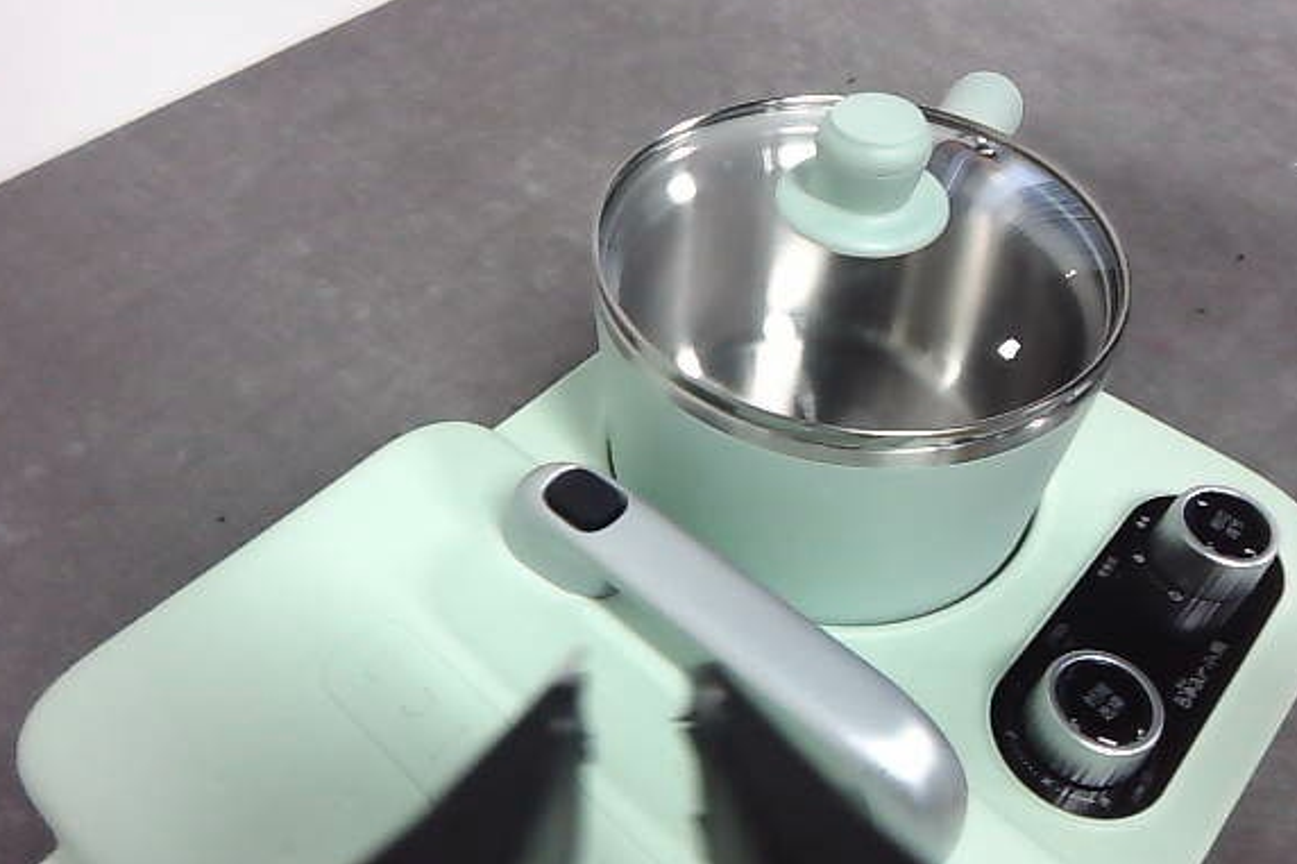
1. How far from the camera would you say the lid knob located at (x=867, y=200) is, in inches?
I'd say 11.1 inches.
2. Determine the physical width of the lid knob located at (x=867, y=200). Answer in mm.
roughly 44 millimeters
